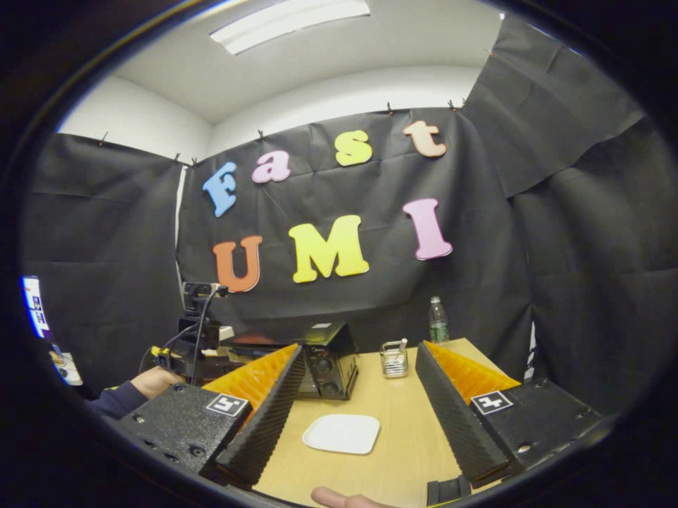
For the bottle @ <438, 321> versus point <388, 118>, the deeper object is point <388, 118>.
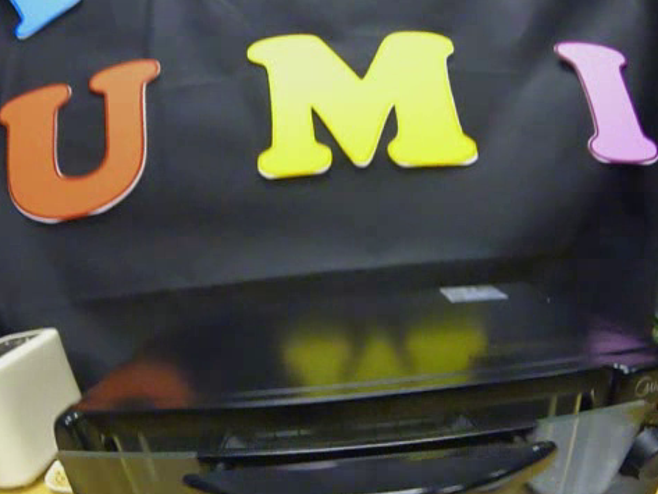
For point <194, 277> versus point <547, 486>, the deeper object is point <194, 277>.
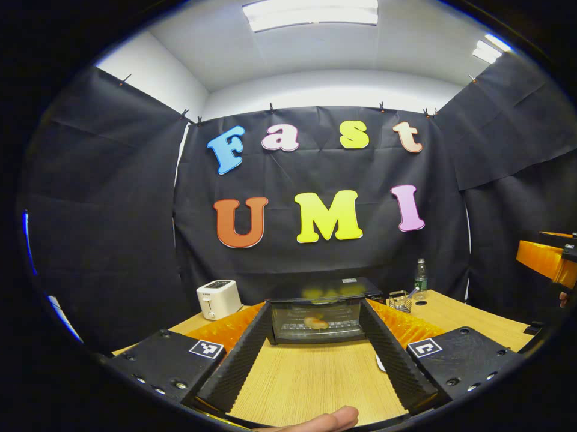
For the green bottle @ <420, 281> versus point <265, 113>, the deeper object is point <265, 113>.
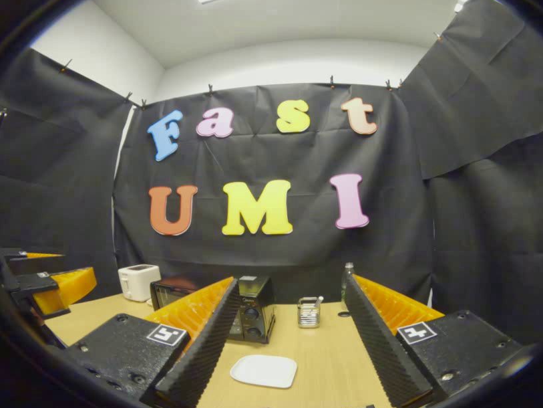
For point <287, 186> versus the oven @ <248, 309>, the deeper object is point <287, 186>.
